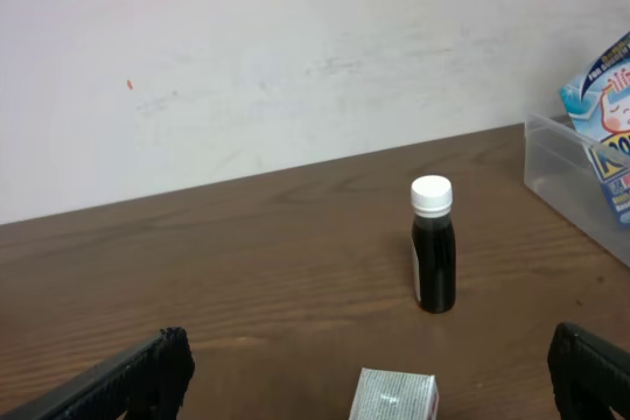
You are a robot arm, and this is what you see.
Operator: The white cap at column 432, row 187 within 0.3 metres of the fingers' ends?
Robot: Yep
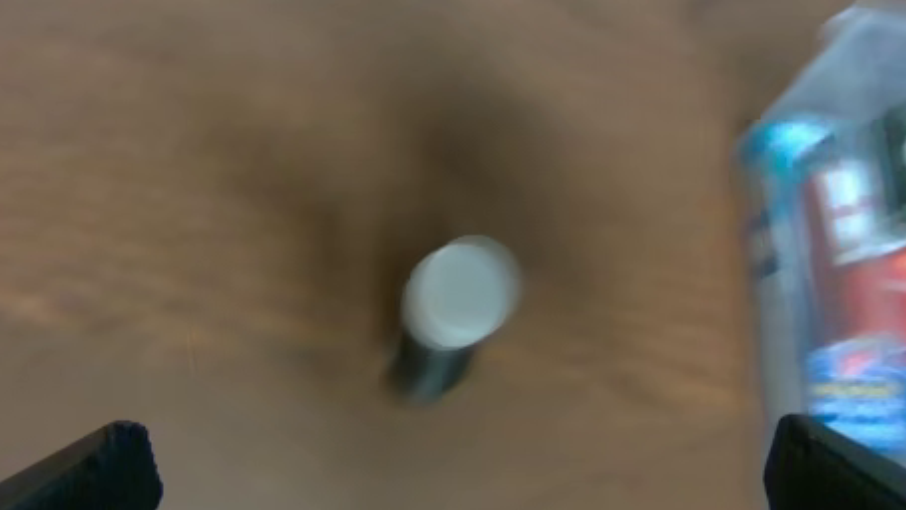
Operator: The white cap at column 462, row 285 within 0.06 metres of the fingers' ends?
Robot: Nope
